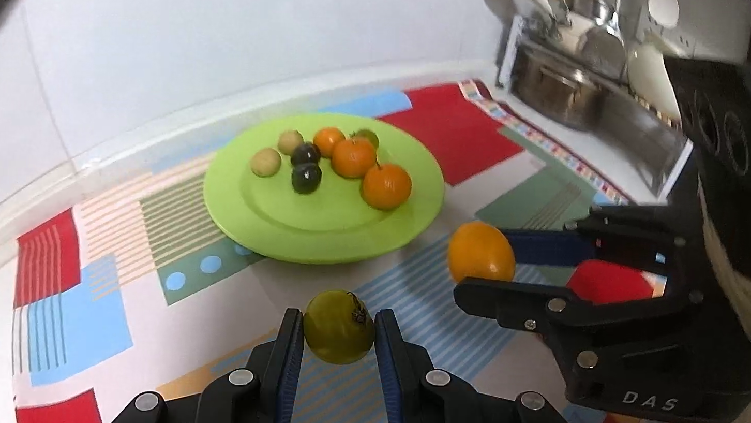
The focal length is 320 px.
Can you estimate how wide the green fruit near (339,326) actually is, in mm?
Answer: 26 mm
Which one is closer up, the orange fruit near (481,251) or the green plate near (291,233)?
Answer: the orange fruit
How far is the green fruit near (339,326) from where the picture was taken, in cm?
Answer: 11.1 cm
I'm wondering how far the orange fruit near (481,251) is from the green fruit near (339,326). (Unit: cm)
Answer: 7.1 cm
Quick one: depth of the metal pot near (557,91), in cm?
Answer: 42.0 cm
